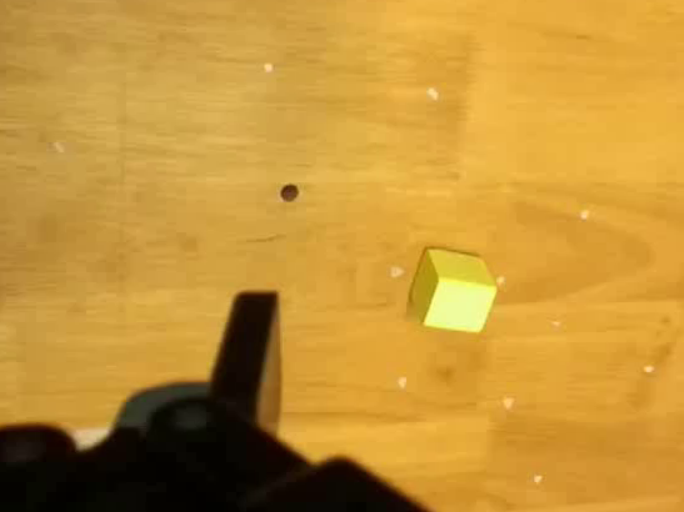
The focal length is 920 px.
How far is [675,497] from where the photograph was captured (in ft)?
2.07

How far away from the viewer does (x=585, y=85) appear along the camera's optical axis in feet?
1.58

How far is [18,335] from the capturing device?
1.535 feet

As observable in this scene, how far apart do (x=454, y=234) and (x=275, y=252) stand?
0.10 meters

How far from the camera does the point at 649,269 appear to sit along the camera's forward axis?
1.776ft

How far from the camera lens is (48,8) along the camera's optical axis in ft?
1.34

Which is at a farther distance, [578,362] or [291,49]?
[578,362]

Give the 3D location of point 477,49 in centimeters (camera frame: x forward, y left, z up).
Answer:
(46.0, -6.8, 10.4)

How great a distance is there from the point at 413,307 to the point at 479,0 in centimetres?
16.9

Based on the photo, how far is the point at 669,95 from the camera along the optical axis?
49.6 cm

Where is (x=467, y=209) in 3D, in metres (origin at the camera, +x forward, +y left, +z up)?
(0.496, -0.068, 0.025)

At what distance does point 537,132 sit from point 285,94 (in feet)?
0.45

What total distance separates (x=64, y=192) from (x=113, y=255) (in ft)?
0.13

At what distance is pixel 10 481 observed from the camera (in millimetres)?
100

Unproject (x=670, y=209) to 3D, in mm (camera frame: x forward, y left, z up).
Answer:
(527, -191, 27)

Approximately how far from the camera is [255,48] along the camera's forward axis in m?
0.43

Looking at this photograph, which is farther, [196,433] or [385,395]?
[385,395]

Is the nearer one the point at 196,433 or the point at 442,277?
the point at 196,433

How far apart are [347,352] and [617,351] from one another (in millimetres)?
173

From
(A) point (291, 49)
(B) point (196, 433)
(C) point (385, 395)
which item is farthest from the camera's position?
(C) point (385, 395)

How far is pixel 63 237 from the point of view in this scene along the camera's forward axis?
17.79 inches

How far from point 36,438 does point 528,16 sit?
40.2 centimetres

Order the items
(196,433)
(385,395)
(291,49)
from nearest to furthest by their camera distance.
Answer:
(196,433)
(291,49)
(385,395)
